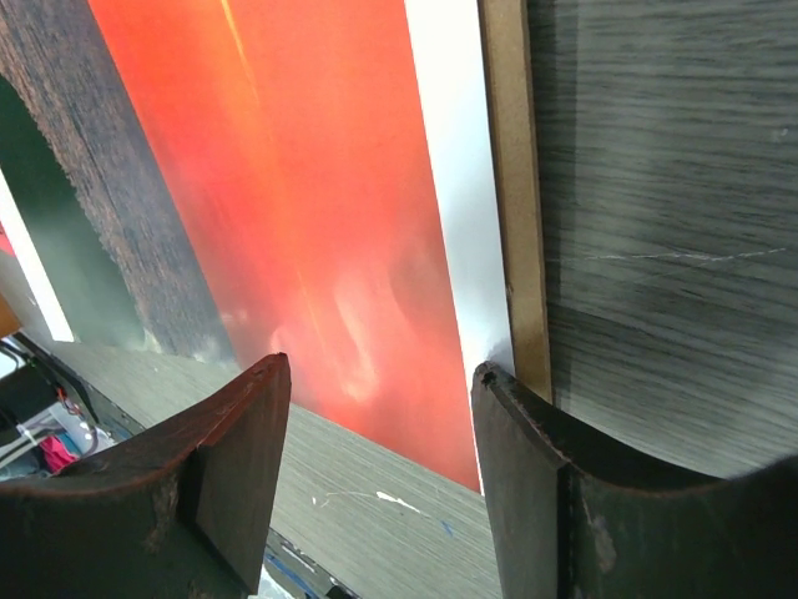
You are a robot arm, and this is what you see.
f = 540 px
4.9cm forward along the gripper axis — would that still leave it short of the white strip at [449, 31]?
no
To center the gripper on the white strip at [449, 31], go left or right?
right
